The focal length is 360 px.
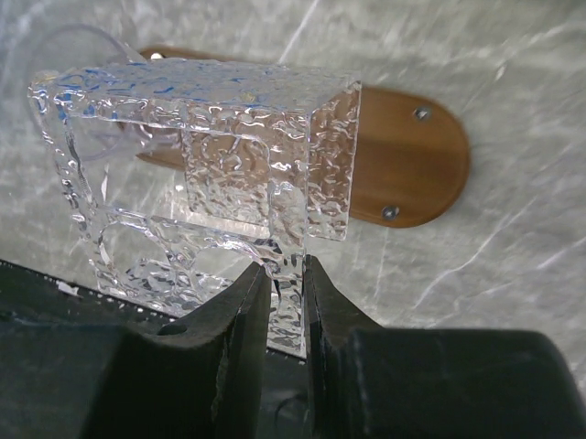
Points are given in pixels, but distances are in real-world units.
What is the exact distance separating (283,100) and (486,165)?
0.768ft

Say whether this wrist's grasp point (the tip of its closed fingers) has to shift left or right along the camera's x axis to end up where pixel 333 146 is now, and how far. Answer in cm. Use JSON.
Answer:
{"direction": "right", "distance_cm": 2.2}

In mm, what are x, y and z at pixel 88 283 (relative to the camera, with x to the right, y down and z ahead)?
(-233, 72, 393)

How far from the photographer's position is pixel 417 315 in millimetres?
315

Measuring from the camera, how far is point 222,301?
9.3 centimetres

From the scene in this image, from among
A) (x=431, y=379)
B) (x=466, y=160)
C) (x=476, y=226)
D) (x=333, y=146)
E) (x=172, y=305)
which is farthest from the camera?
(x=476, y=226)

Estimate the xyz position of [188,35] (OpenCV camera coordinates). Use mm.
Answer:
(-101, -166, 324)

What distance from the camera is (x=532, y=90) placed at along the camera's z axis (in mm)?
269

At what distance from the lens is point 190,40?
325 millimetres

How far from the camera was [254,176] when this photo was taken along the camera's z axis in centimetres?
19.5

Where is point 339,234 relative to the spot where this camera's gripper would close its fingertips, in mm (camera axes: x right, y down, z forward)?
(27, -9, 53)

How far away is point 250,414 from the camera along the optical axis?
0.085 meters

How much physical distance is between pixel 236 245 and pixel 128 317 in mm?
323

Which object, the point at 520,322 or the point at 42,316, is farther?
the point at 42,316

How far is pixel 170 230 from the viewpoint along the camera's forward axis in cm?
13.2

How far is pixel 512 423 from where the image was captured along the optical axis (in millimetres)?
29

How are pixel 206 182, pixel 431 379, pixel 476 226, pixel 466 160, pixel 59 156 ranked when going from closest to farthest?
1. pixel 431 379
2. pixel 59 156
3. pixel 206 182
4. pixel 466 160
5. pixel 476 226

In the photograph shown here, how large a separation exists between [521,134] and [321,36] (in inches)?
6.98

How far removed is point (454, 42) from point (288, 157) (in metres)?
0.244

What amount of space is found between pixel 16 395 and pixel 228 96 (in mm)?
94

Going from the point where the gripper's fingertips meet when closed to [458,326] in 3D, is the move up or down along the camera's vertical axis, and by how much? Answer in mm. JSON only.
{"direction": "down", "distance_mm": 75}

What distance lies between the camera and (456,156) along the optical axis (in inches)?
10.36

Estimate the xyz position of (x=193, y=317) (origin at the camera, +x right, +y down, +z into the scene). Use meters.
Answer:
(-0.024, 0.023, 0.082)

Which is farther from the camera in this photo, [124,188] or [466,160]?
[124,188]

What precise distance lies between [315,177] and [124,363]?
0.525 ft

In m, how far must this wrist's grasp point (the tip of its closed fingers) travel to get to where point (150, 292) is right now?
0.062

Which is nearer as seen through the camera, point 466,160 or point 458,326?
point 466,160
